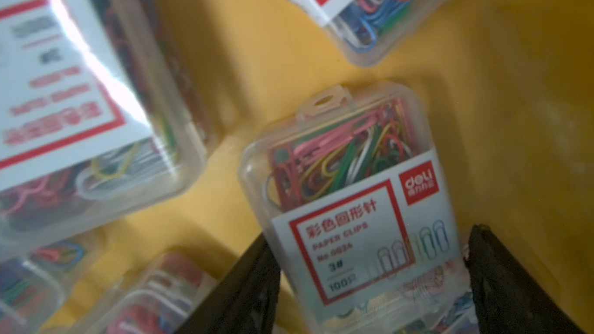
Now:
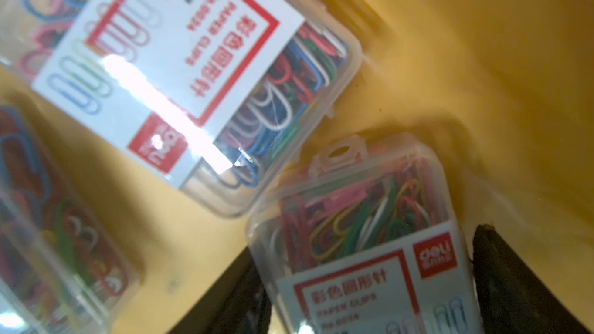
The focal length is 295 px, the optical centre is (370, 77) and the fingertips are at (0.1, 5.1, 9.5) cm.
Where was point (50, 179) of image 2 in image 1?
[155, 14]
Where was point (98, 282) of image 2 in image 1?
[196, 123]
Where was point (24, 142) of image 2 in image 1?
out of view
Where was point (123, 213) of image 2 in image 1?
[215, 67]
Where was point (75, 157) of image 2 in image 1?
[177, 2]
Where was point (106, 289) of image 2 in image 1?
[202, 131]
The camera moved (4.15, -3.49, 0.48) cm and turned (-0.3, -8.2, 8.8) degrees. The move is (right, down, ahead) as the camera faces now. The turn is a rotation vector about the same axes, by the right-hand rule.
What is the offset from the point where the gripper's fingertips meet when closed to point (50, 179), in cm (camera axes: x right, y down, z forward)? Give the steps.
Match in image 1: (155, 14)
Lens distortion: small
Without the rotation = (155, 14) rotated by (0.3, 8.2, -8.8) degrees = (207, 46)
Parallax in x = 207 - 50 = 157 px
Pixels from centre = 207 - 370 = -163 px
Depth = (focal length * move right - pixels from centre * move ahead) / parallax = (295 * 4.15 - (-163) * 0.48) / 157 = (1224.25 - (-78.24)) / 157 = 1302.49 / 157 = 8.3 cm
Right of the camera: about -9.0 cm
Down from the camera: about 2.7 cm
Offset = (right, down, depth) - fingertips = (-9.0, 2.7, 8.3) - (0.1, 5.1, 9.5) = (-9.1, -2.4, -1.2) cm
Between the fingers? no
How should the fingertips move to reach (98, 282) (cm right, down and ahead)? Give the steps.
Match in image 1: (196, 123)
Lens distortion: small
Without the rotation = (196, 123) rotated by (0.3, 8.2, -8.8) degrees = (257, 140)
Parallax in x = 257 - 98 = 159 px
Pixels from centre = 257 - 370 = -113 px
Depth = (focal length * move right - pixels from centre * move ahead) / parallax = (295 * 4.15 - (-113) * 0.48) / 159 = (1224.25 - (-54.24)) / 159 = 1278.49 / 159 = 8.0 cm
Right of the camera: about -7.4 cm
Down from the camera: about 5.2 cm
Offset = (right, down, depth) - fingertips = (-7.4, 5.2, 8.0) - (0.1, 5.1, 9.5) = (-7.5, 0.1, -1.5) cm
Between the fingers? no
